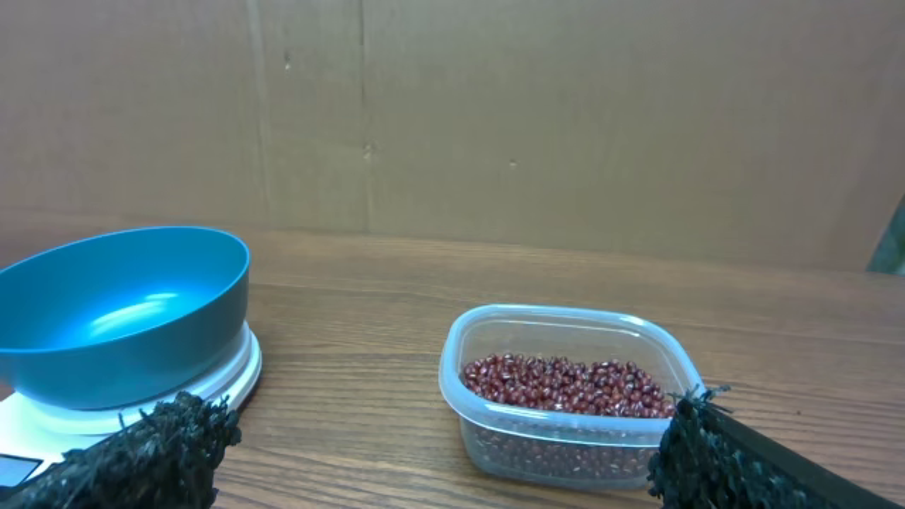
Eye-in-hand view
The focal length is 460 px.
Pick left or right: where is the gripper relative to the blue bowl located at column 123, row 304 in the picture?
(1) left (2) right
2

Determine whether a 10 centimeters forward translation of the gripper moves the fingertips beyond the point level with the blue bowl located at column 123, row 304.
(1) Yes (2) No
2

Quick one: is the gripper right or left of the white scale located at column 45, row 430 in the frame?
(1) left (2) right
2

In the direction the gripper is pointing, would moving 27 centimeters leave the fingertips short of the white scale located at column 45, row 430?
(1) No (2) Yes
1

Hey, if I want the gripper to line up with the white scale located at column 45, row 430, should it head down or up in the picture?
(1) up (2) down
2

